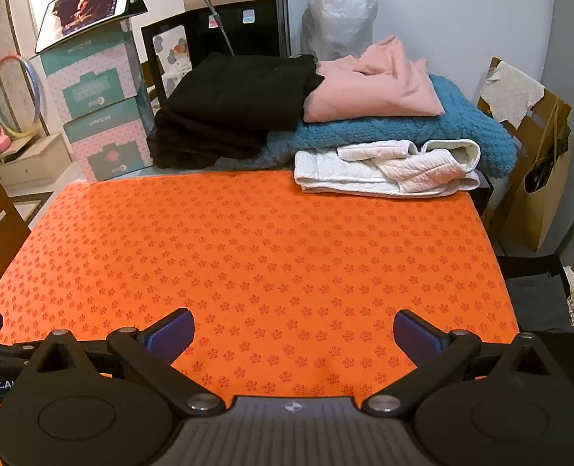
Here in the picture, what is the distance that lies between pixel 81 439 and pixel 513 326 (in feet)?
1.269

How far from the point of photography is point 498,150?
0.386 metres

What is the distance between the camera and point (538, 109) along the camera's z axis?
64.2 cm

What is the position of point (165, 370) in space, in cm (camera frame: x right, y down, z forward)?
(-3.0, 3.4, 6.6)

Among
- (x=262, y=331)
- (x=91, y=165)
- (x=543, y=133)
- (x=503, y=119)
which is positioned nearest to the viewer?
(x=262, y=331)

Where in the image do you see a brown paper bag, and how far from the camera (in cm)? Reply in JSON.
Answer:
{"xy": [544, 189], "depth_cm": 56.9}

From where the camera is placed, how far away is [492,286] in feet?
1.035

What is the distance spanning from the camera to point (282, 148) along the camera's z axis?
46.5 cm

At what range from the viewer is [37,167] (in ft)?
6.747

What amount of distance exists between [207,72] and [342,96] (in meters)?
0.225

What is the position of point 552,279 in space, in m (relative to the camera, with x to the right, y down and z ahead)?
(0.685, 0.117, 0.573)

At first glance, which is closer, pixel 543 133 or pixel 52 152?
pixel 543 133

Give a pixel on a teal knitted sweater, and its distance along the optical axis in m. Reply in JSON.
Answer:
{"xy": [385, 131], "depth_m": 0.404}

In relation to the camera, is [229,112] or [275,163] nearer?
[229,112]

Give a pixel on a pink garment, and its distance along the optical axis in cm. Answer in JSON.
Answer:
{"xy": [376, 85], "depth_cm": 39.0}

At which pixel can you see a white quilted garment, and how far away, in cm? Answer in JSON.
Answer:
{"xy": [385, 168], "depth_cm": 42.1}

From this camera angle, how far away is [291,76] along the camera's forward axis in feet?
1.405

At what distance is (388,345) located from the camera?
11.20 inches

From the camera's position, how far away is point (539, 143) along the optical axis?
63.2cm

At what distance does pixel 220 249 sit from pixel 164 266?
0.256 feet

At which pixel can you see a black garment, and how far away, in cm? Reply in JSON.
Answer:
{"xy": [236, 102], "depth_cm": 41.3}

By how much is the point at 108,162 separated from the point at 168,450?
0.619 meters

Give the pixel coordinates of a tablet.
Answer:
(88, 9)
